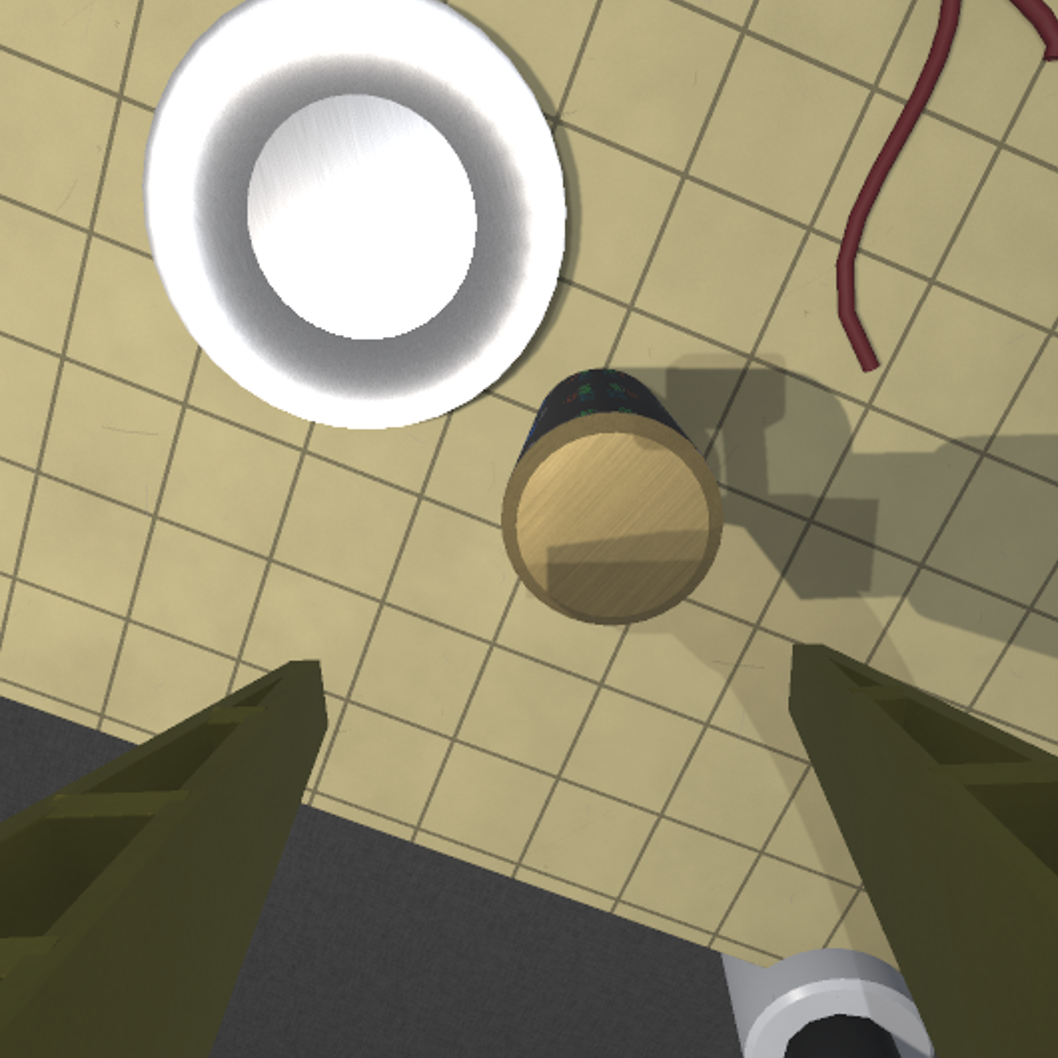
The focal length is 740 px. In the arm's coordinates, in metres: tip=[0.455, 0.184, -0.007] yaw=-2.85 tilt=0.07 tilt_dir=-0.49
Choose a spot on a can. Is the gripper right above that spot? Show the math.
Can: at (609, 504)
Spot straight below the gripper: (567, 546)
Error right in the image: about 0.009 m
Error up in the image: about 0.010 m
Image right, in the arm's axes = (cos(yaw), sin(yaw)) = (cos(-2.85), sin(-2.85)) = (-0.958, -0.287)
Image up, in the arm's axes = (-sin(yaw), cos(yaw)) = (0.287, -0.958)
Move = error right * image right + error up * image up = 0.009 * (-0.958, -0.287) + 0.010 * (0.287, -0.958) = (-0.006, -0.012) m
Target = tip + move = (0.455, 0.184) + (-0.006, -0.012) = (0.449, 0.172) m
Distance to move = sqrt((-0.006)^2 + (-0.012)^2) = 0.013 m
Lined up (within 0.02 m)? 0.013 < 0.02, so yes
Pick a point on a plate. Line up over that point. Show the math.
Plate: at (354, 202)
Spot straight below the gripper: (567, 546)
Error right in the image: about -0.081 m
Error up in the image: about 0.094 m
Image right, in the arm's axes = (cos(yaw), sin(yaw)) = (cos(-2.85), sin(-2.85)) = (-0.958, -0.287)
Image up, in the arm's axes = (-sin(yaw), cos(yaw)) = (0.287, -0.958)
Move = error right * image right + error up * image up = -0.081 * (-0.958, -0.287) + 0.094 * (0.287, -0.958) = (0.105, -0.067) m
Target = tip + move = (0.455, 0.184) + (0.105, -0.067) = (0.560, 0.117) m
Distance to move = sqrt(0.105^2 + (-0.067)^2) = 0.125 m
Lined up to begin with (within 0.02 m)? 0.125 >= 0.02, so no
